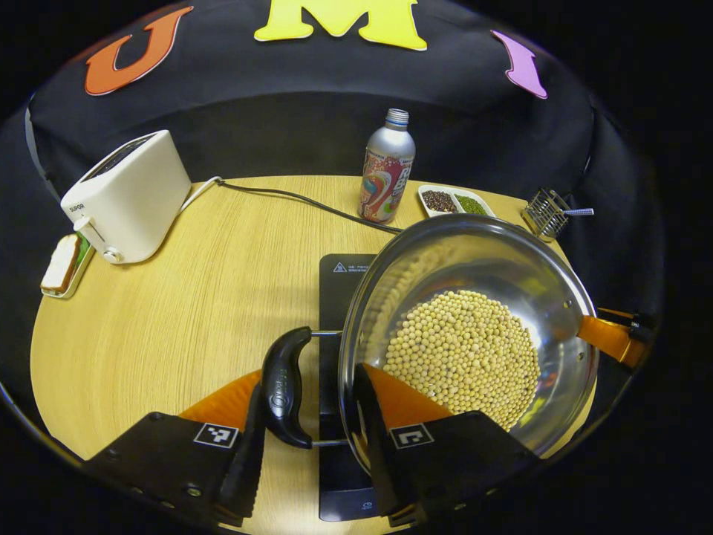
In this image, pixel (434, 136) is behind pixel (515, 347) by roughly 270mm.
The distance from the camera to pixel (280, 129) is 404mm.
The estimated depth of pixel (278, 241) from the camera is 314mm.
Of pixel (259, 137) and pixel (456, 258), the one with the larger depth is pixel (259, 137).
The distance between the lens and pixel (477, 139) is 470mm.
